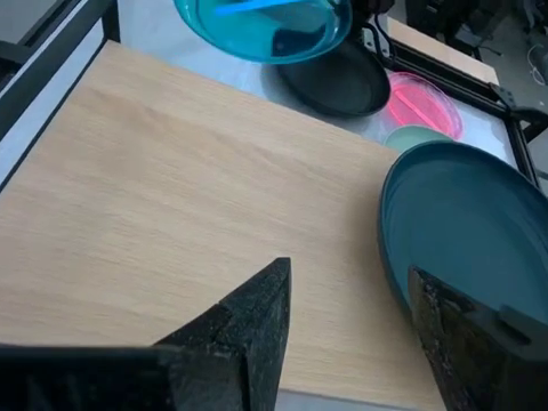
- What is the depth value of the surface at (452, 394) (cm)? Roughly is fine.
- Around 7 centimetres
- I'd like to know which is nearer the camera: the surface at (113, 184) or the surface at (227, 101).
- The surface at (113, 184)
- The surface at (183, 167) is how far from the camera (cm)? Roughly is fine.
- Around 23 centimetres
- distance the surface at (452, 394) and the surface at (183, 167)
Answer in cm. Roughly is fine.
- Around 19 centimetres
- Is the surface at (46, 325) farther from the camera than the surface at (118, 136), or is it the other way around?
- The surface at (118, 136)
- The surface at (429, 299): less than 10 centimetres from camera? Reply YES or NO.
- YES
